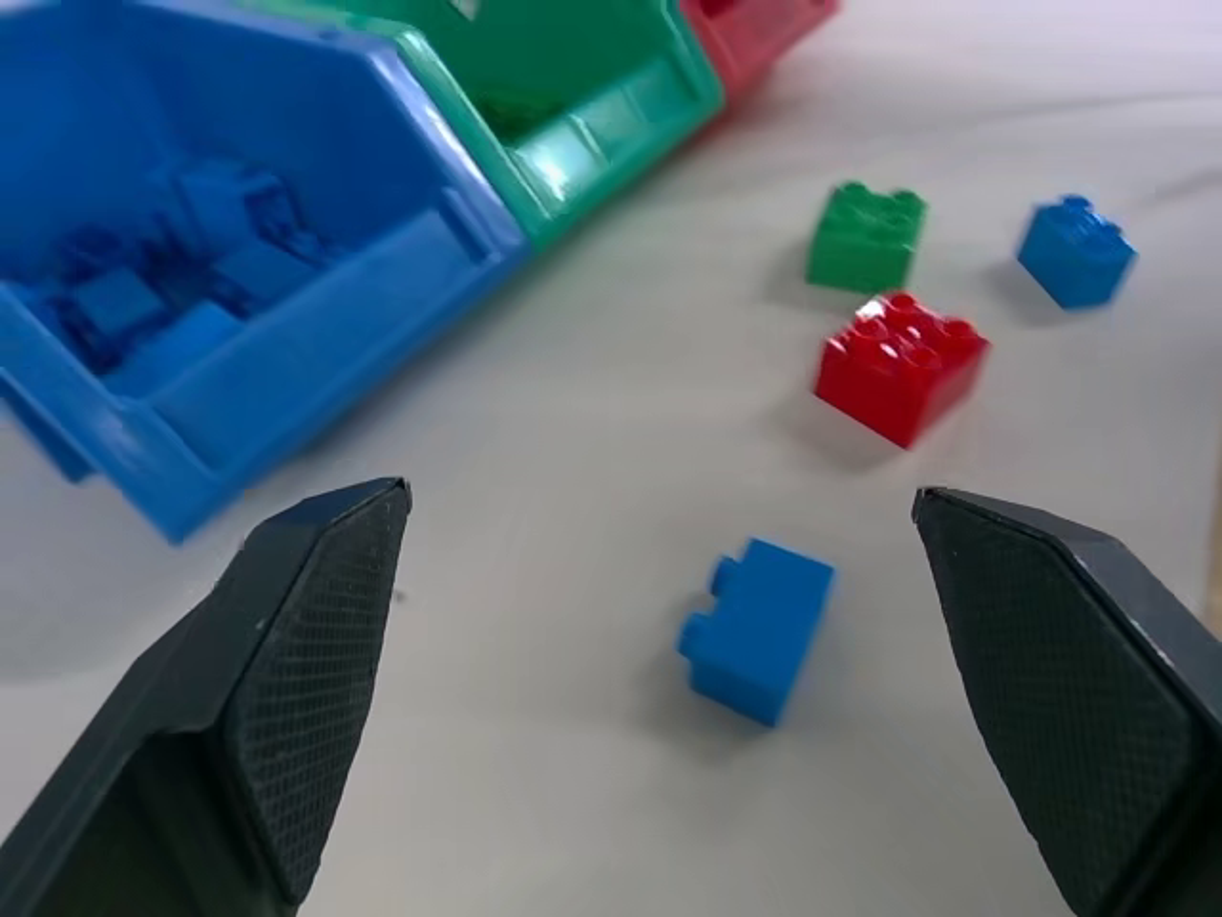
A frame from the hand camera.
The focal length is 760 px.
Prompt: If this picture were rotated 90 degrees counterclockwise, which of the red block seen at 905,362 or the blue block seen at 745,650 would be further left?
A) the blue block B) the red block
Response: B) the red block

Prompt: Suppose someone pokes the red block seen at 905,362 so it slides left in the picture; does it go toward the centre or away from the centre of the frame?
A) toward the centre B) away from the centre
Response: A) toward the centre

